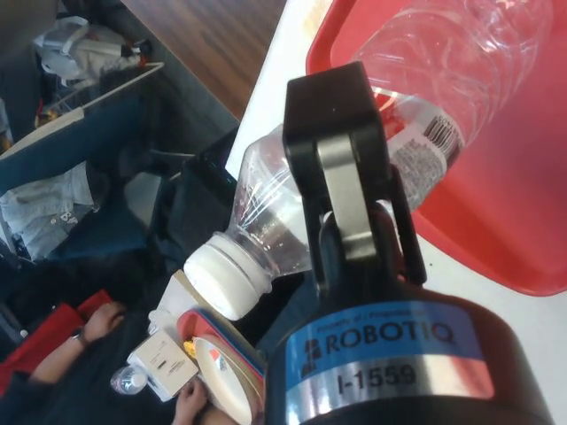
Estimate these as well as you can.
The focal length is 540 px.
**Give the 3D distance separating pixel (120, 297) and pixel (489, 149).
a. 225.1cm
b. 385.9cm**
a. 225.1cm

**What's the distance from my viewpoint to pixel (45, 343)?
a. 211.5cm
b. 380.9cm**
a. 211.5cm

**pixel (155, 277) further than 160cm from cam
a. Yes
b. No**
a. Yes

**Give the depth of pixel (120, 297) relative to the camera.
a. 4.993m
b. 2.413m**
b. 2.413m

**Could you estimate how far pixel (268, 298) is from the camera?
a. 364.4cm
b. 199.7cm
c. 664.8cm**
b. 199.7cm

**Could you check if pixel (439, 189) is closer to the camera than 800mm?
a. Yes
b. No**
a. Yes

